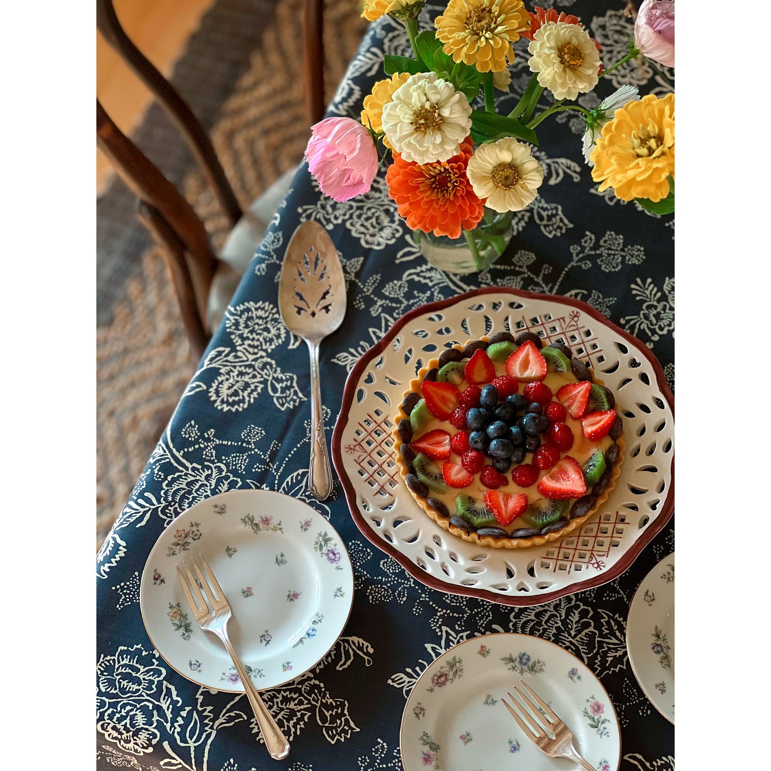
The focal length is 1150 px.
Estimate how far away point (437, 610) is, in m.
0.984
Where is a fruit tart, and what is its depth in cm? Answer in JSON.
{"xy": [508, 441], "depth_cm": 97.7}
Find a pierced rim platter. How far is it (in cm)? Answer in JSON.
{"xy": [475, 561], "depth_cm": 96.5}
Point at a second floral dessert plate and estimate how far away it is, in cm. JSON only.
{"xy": [256, 588], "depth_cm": 98.0}
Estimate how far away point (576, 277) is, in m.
1.124
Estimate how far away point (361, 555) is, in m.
1.006
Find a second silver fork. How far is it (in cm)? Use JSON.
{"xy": [220, 630], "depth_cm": 95.1}
